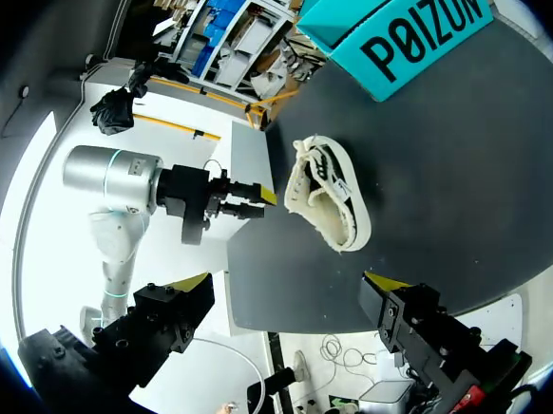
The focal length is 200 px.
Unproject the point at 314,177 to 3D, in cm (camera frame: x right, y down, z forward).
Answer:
(5.9, -4.7, 31.0)

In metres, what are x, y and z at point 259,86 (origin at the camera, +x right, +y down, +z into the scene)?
(-0.238, -1.568, 2.286)

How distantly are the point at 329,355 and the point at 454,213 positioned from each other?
4.638ft

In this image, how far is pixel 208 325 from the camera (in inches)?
54.13

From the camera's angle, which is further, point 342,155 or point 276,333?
point 276,333

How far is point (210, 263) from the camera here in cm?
160.6

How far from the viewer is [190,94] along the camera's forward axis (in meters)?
1.931

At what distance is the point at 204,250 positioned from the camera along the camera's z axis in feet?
5.305

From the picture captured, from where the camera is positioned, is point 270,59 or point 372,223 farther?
point 270,59

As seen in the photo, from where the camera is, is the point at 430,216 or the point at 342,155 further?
the point at 342,155

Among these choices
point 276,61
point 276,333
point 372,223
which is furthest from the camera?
point 276,61

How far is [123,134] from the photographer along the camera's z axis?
1.470m

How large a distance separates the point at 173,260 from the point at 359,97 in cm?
162.5

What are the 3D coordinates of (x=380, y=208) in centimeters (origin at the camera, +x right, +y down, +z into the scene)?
(17.2, 0.2, 30.2)

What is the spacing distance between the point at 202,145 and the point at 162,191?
185.7 centimetres

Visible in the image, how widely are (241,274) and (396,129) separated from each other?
0.648 m

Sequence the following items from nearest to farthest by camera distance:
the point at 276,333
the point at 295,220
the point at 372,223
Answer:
the point at 372,223 < the point at 295,220 < the point at 276,333

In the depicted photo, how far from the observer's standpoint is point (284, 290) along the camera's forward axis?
1.565ft

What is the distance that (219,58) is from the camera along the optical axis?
5.751ft

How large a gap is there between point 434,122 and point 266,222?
50.5 cm

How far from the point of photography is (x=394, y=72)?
251 millimetres

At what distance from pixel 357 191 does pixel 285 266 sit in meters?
0.279

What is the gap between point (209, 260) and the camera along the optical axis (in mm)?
1611
